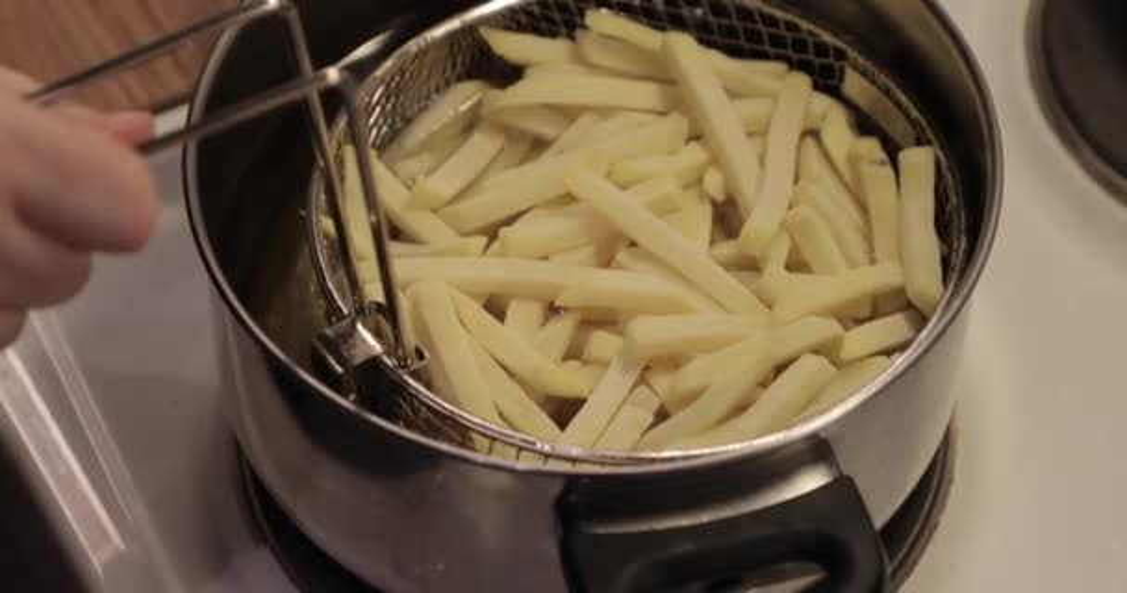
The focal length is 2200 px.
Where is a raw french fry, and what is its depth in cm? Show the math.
Position in the image: (553, 173)
Edges: (445, 219), (686, 123)
Apparent size = sqrt((686 - 445)**2 + (219 - 123)**2) = 259 px
True size ~ 7.3 cm
Distance from the camera = focal length * true size / apparent size = 2200 * 7.3 / 259 = 62.0 cm
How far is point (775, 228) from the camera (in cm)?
60.3
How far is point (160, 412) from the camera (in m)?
0.635
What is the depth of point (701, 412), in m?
0.567
